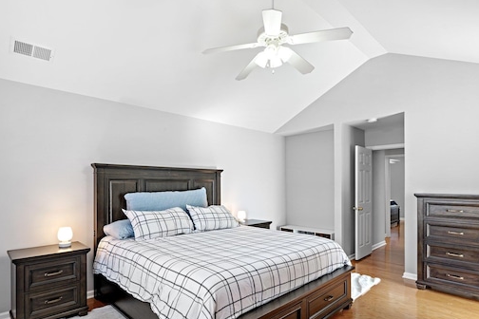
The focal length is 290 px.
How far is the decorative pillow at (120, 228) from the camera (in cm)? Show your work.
Edge pixels: (102, 229), (133, 229)
Physical size ≈ 34.1 cm
Size in the image = 133 - 102 = 31 px
Depth = focal length · physical size / size in the image = 290 · 34.1 / 31 = 319.0 cm
